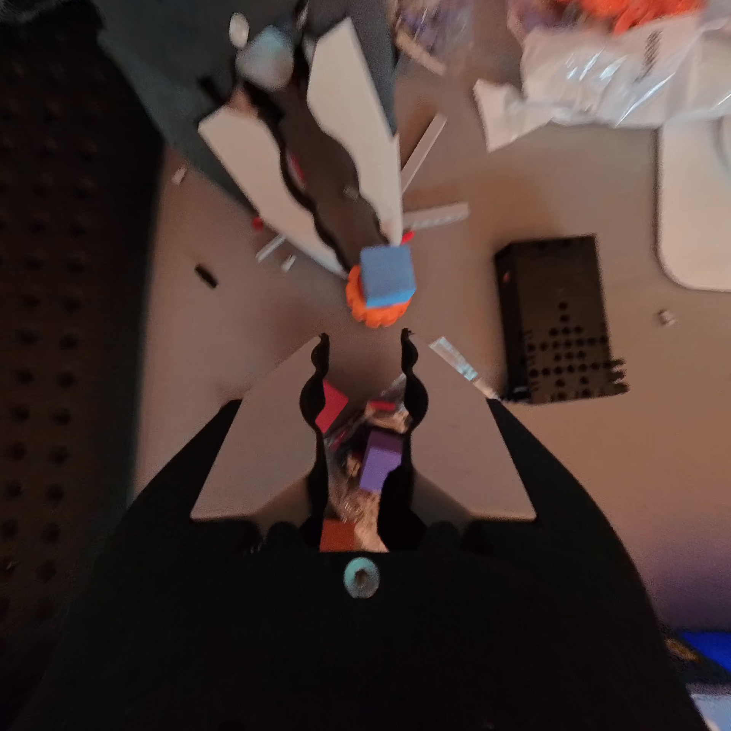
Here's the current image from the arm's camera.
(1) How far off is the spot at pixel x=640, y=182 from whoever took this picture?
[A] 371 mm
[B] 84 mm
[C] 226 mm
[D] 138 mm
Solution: C
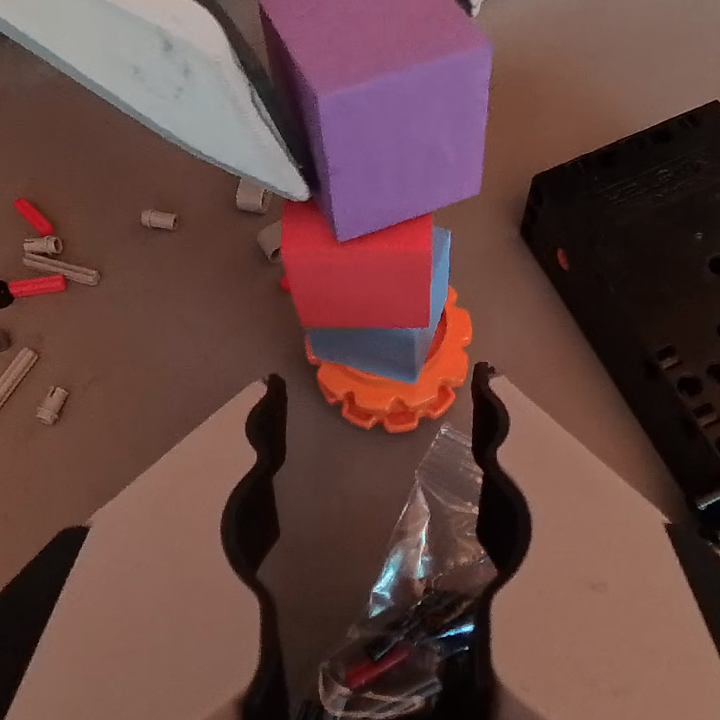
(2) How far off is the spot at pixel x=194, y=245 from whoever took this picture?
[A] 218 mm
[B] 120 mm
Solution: A
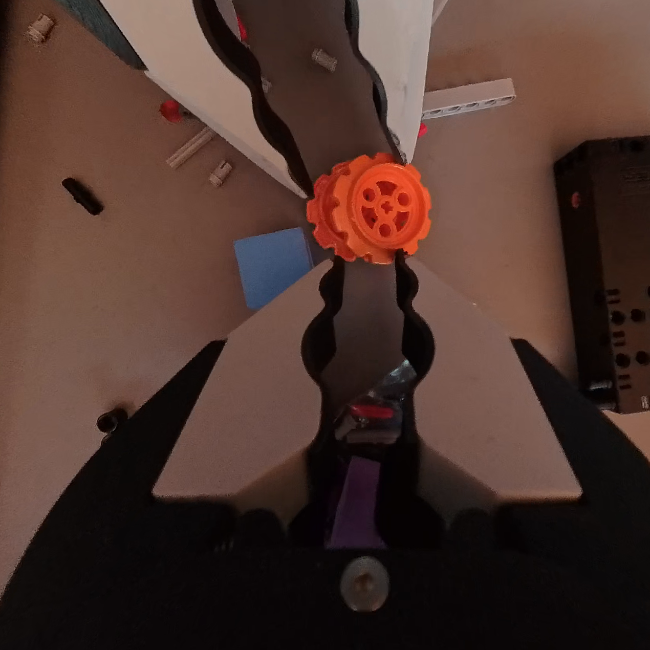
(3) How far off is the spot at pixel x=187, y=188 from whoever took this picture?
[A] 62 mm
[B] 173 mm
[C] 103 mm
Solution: B
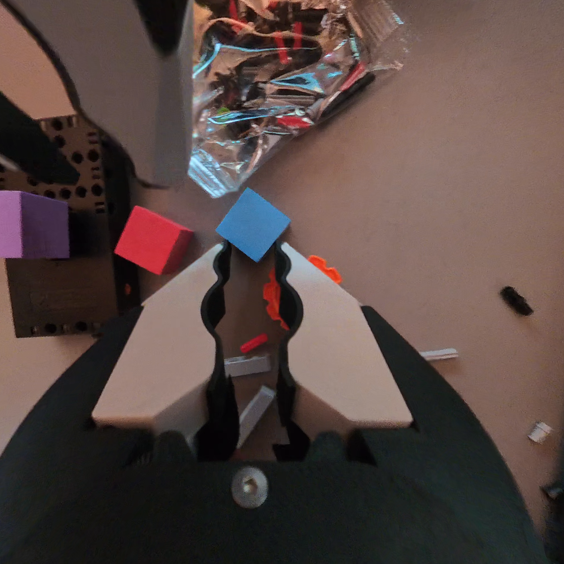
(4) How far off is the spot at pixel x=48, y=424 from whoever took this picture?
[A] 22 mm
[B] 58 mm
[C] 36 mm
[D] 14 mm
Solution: B
